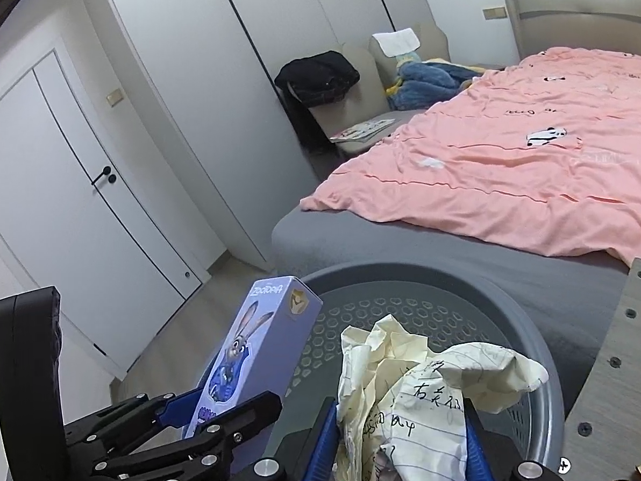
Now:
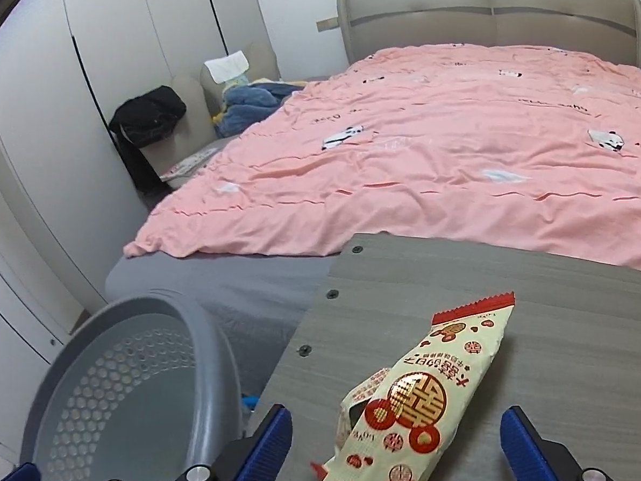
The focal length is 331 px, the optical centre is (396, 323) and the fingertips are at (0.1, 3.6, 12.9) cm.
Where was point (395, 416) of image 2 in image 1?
out of view
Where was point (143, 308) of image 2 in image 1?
[407, 274]
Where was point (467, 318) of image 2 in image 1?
out of view
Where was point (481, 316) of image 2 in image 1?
out of view
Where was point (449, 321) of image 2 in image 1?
out of view
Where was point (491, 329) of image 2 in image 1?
out of view
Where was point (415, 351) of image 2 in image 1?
out of view
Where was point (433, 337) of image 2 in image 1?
out of view
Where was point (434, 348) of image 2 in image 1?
out of view
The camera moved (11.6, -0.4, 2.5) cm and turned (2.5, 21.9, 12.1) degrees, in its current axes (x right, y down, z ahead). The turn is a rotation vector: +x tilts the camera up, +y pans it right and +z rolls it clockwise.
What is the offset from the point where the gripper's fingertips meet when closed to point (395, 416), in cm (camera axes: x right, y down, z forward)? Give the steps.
Same point in image 1: out of view, so can't triangulate
Estimated depth ≈ 11.6 cm
Right of the camera ≈ -0.1 cm
Down from the camera ≈ 3.4 cm
From the fingertips = (right, down, depth) − fingertips = (-0.1, 3.4, 11.6) − (0.1, 3.6, 12.9) = (-0.2, -0.2, -1.3) cm
Would the fingertips close on that exact spot? yes
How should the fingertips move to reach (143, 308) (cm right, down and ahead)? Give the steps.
Same point in image 1: (407, 274)
Lens distortion: too large to triangulate
Estimated depth ≈ 21.5 cm
Right of the camera ≈ -21.1 cm
Down from the camera ≈ -1.3 cm
From the fingertips = (right, down, depth) − fingertips = (-21.1, -1.3, 21.5) − (0.1, 3.6, 12.9) = (-21.2, -4.9, 8.6) cm
Would the fingertips close on that exact spot? no
